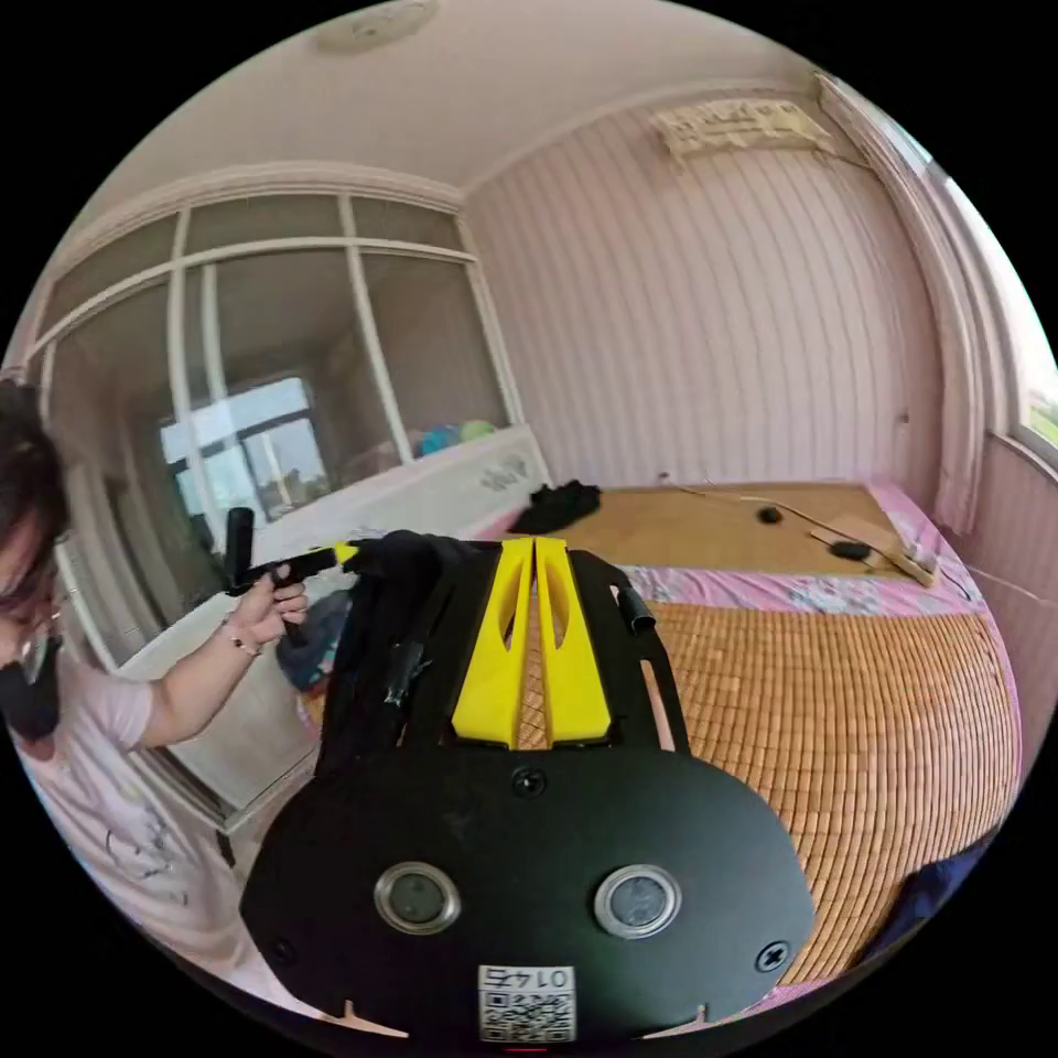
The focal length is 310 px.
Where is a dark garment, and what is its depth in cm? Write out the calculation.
Location: (552, 508)
Opposite edges: (520, 515), (600, 497)
Size in pixels = √((600 − 520)² + (515 − 497)²) = 82 px
Real size ≈ 44.9 cm
Depth = focal length × real size / size in pixels = 310 × 44.9 / 82 = 169.7 cm
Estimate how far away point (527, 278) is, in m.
1.441
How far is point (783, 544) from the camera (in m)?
0.836
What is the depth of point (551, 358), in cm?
163.3
